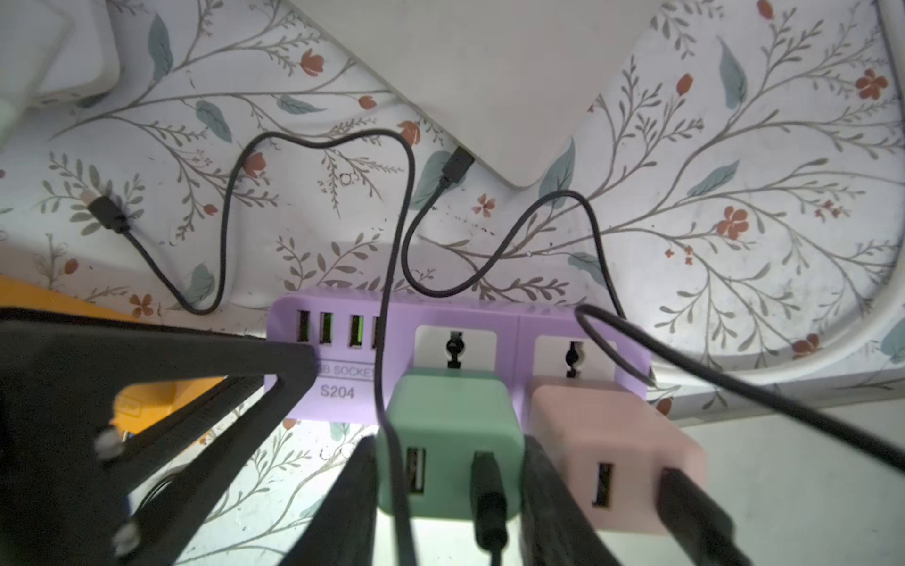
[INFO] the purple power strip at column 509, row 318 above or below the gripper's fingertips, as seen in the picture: Above
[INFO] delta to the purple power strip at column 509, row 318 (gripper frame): Right 1.0 inches; up 0.6 inches; forward 1.9 inches
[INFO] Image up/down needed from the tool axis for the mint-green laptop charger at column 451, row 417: Up
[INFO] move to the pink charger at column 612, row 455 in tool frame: Right 1.9 inches; up 0.1 inches; back 0.0 inches
